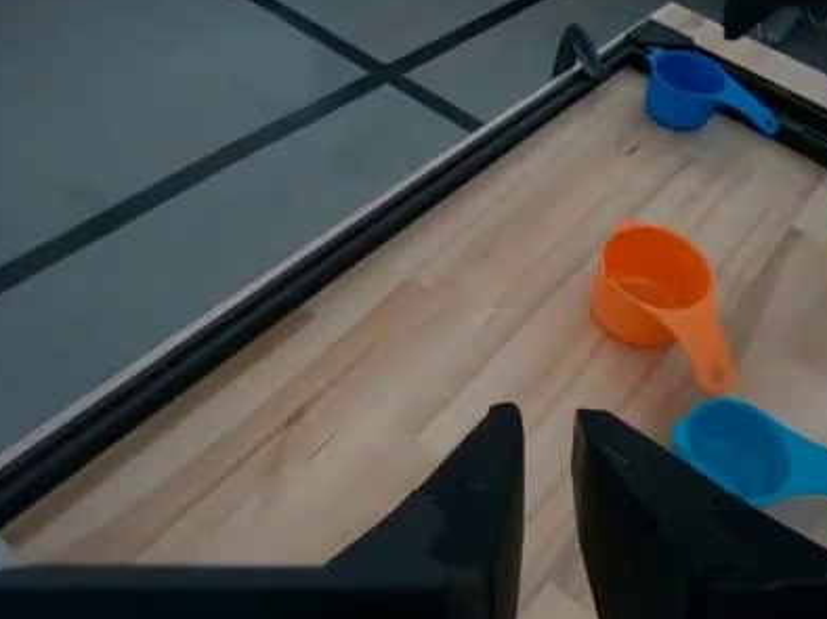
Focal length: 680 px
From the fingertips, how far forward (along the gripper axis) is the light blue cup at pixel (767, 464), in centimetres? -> Moving straight along its axis, the tool tip reaches the level of the light blue cup at pixel (767, 464) after 27.9cm.
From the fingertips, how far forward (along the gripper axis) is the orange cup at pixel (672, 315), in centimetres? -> Moving straight along its axis, the tool tip reaches the level of the orange cup at pixel (672, 315) after 34.4cm.
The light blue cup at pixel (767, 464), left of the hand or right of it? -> Compared with the jaws, the light blue cup at pixel (767, 464) is off to the right.
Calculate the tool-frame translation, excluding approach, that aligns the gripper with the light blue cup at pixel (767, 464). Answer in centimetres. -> In the tool frame, pointing the fingers straight at the light blue cup at pixel (767, 464) calls for a shift of 16.3cm right and 17.6cm down.
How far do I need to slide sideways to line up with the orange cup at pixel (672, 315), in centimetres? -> The left/right displacement of the orange cup at pixel (672, 315) relative to the tool tip is 11.1cm right.
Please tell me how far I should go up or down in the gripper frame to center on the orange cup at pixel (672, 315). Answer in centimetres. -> In the gripper's own frame, the vertical correction needed to align with the orange cup at pixel (672, 315) is 9.9cm down.
